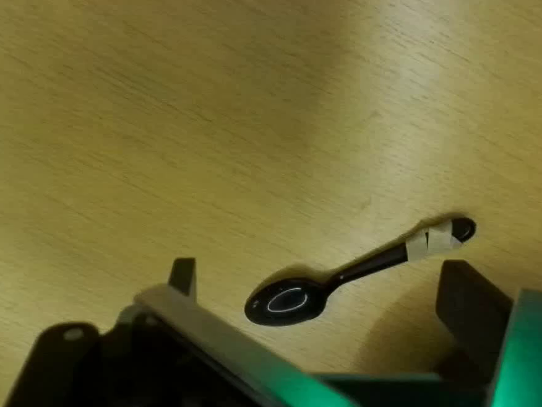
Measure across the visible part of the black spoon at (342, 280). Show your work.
Physical size ~ 15.2 cm
Edge pixels: (247, 317), (476, 229)
Apparent size = sqrt((476 - 247)**2 + (317 - 229)**2) = 245 px
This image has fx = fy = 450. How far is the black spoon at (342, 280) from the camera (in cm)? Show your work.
Distance = focal length * physical size / apparent size = 450 * 15.2 / 245 = 27.9 cm
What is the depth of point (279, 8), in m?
0.247
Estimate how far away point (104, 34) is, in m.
0.256
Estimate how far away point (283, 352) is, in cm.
31.8
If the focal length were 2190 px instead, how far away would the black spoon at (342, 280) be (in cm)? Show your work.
Distance = focal length * physical size / apparent size = 2190 * 15.2 / 245 = 135.9 cm
